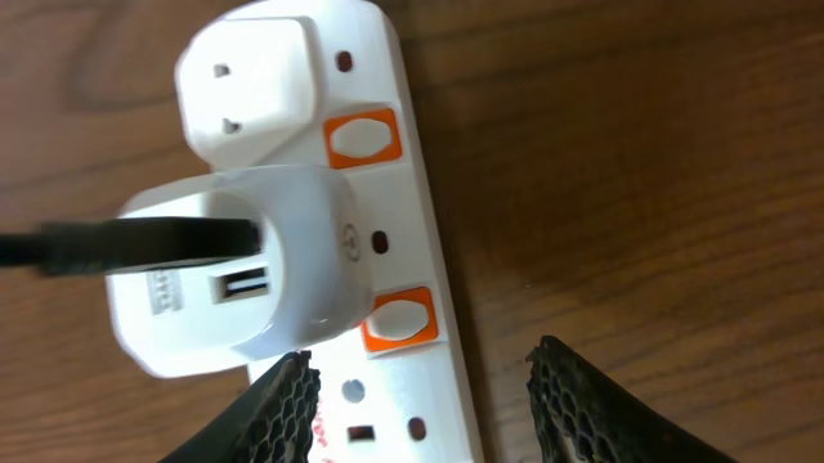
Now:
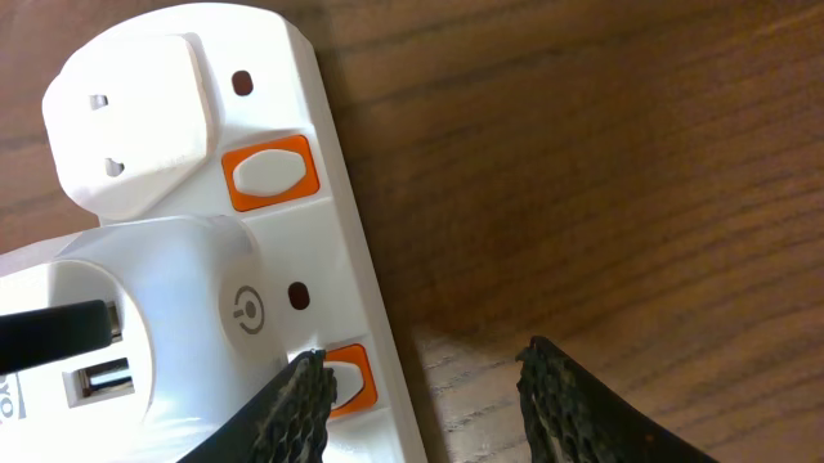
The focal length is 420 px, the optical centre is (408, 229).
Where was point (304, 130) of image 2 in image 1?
[392, 104]
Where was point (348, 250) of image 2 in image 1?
[422, 208]
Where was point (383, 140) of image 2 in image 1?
[453, 119]
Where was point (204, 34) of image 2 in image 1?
[316, 18]
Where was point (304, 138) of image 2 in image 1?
[391, 111]
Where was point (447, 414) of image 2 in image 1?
[491, 359]
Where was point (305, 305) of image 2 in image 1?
[384, 250]
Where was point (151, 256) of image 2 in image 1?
[285, 191]
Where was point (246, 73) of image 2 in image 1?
[347, 53]
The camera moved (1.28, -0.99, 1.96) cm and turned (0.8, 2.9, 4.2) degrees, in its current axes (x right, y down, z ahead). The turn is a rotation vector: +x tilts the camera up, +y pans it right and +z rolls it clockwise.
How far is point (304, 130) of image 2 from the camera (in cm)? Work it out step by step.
In image 1: (392, 104)
Lens distortion: small
Without the rotation = (392, 104) rotated by (-0.8, -2.9, -4.2) degrees = (362, 112)
Parallax in x = 362 - 304 = 58 px
Pixels from centre = 362 - 408 = -46 px
Depth = (focal length * move right - pixels from centre * move ahead) / parallax = (420 * 1.28 - (-46) * 1.96) / 58 = (537.6 - (-90.16)) / 58 = 627.76 / 58 = 10.8 cm
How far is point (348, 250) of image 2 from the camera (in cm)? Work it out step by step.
In image 1: (422, 208)
Lens distortion: small
Without the rotation = (422, 208) rotated by (-0.8, -2.9, -4.2) degrees = (399, 214)
Parallax in x = 399 - 348 = 51 px
Pixels from centre = 399 - 408 = -9 px
Depth = (focal length * move right - pixels from centre * move ahead) / parallax = (420 * 1.28 - (-9) * 1.96) / 51 = (537.6 - (-17.64)) / 51 = 555.24 / 51 = 10.9 cm
